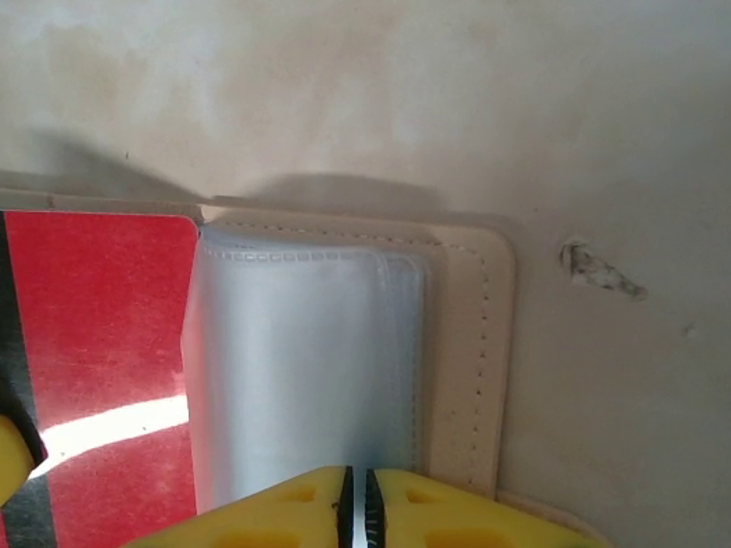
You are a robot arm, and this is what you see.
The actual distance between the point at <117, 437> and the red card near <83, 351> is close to 0.8in.
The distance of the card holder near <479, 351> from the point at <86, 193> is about 3.7in.
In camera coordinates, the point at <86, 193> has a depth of 4.8in.
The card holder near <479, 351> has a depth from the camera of 3.3in.
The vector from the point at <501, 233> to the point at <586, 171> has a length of 0.5in.
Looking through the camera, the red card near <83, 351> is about 4.3in away.
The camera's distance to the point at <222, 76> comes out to 3.8in.
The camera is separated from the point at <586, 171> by 2.8in.
